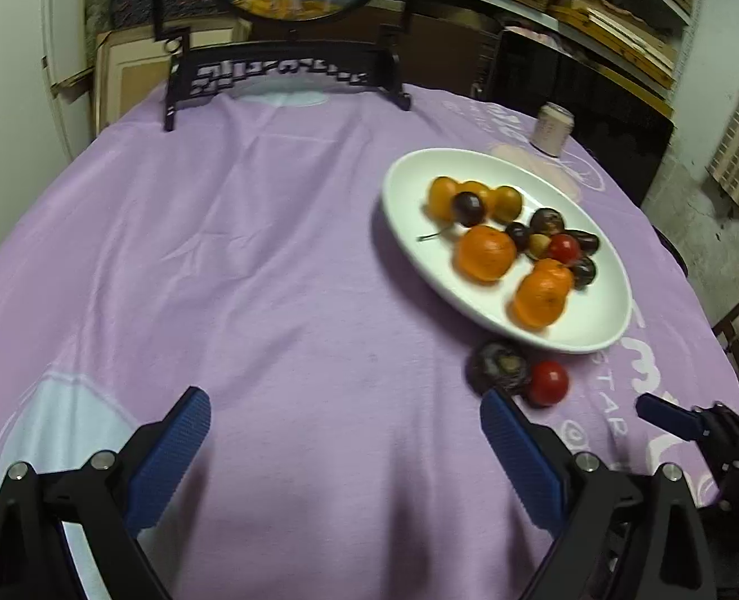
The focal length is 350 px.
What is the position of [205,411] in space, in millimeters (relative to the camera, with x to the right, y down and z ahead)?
(-57, 40, 108)

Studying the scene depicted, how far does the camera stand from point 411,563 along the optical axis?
135 millimetres

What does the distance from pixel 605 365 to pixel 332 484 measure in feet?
0.79

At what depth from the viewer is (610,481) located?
2.36 inches

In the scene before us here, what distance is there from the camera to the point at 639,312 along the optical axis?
29.5 cm

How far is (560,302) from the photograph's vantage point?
0.22 metres

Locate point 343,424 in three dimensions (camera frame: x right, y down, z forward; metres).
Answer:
(-0.014, 0.067, 0.178)

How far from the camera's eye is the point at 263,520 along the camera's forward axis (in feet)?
0.45

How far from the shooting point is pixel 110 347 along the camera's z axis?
16.8cm

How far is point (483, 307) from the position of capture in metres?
0.25

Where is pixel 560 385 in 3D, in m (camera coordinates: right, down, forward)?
(0.124, 0.055, 0.195)

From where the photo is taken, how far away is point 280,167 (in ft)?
1.06

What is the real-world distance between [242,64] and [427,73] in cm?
87.3

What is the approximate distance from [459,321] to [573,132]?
4.305 feet

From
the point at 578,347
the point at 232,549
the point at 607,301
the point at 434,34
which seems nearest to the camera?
the point at 232,549

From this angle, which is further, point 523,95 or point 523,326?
point 523,95

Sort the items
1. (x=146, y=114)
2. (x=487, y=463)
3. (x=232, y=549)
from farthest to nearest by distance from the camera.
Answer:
(x=146, y=114) → (x=487, y=463) → (x=232, y=549)

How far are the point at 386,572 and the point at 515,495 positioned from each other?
87 mm

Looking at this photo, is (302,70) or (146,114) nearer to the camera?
(146,114)

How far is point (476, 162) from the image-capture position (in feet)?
1.17

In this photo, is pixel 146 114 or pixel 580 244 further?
pixel 146 114

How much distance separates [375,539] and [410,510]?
0.02m

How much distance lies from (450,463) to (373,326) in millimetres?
99
